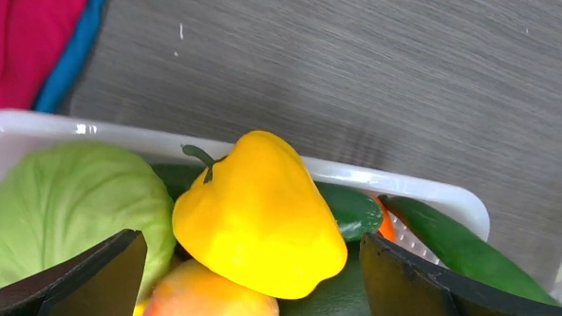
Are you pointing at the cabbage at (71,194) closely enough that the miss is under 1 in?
no
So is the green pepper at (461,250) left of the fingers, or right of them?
right
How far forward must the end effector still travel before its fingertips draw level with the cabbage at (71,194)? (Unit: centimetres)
~2.8 cm
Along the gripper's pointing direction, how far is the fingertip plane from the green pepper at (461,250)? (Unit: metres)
~0.045 m
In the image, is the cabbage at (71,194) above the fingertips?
yes
